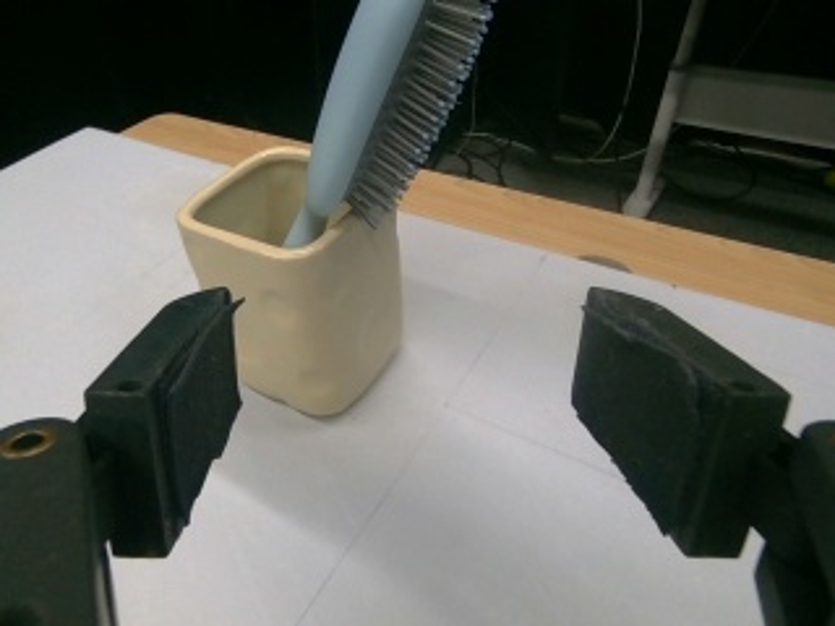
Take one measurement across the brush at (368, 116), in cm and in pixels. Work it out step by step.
Physical size ~ 4.2 cm
Edges: (325, 100), (435, 141)
Size in pixels = sqrt((435 - 325)**2 + (141 - 100)**2) = 117 px
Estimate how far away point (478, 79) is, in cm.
182.2
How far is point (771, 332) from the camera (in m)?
0.311
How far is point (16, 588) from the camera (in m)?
0.047
